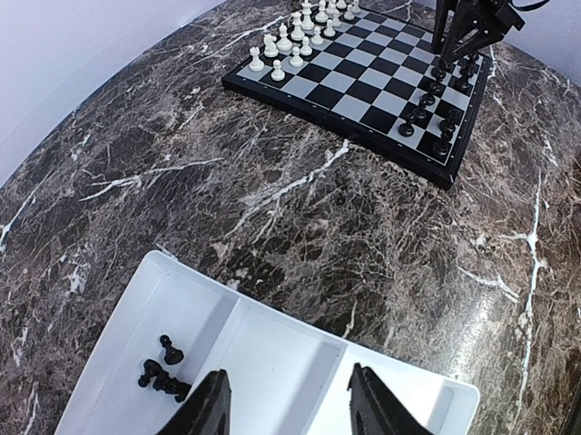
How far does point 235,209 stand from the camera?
277 mm

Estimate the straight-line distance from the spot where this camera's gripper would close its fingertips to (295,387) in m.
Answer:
0.131

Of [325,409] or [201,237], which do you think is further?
[201,237]

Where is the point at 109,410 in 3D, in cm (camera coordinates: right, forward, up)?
(-14.3, 19.6, -15.8)

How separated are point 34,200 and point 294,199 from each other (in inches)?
12.71

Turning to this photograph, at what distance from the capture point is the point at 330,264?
0.249 metres

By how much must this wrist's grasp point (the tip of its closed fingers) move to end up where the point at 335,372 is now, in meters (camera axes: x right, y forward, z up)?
(0.035, 0.111, -0.057)

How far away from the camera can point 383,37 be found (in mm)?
372

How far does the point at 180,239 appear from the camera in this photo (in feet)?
0.876

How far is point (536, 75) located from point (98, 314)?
27.11 inches

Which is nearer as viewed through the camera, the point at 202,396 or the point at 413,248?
the point at 202,396

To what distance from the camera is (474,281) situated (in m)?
0.230

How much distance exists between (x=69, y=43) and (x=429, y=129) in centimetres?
49.9

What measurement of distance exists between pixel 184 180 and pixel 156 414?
215 mm

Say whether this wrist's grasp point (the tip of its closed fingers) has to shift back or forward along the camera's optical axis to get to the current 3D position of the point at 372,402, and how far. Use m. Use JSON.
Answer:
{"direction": "back", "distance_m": 0.025}

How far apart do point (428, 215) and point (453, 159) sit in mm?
66

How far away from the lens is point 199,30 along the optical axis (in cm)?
44.2

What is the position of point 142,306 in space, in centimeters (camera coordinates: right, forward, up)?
(-11.5, 23.1, -7.2)

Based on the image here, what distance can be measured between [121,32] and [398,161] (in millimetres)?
465

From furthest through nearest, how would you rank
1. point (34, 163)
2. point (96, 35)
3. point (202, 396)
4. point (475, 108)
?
point (96, 35) → point (34, 163) → point (475, 108) → point (202, 396)

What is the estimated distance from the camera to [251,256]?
0.255 metres

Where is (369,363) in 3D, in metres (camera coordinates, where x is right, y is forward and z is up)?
(0.063, 0.205, -0.106)

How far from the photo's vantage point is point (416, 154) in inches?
10.80

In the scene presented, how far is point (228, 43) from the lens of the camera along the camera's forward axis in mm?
411

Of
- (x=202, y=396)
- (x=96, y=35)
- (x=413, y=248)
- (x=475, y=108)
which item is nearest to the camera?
(x=202, y=396)

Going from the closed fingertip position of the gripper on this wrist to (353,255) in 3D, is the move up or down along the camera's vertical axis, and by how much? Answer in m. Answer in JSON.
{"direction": "up", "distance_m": 0.024}

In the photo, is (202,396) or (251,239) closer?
(202,396)
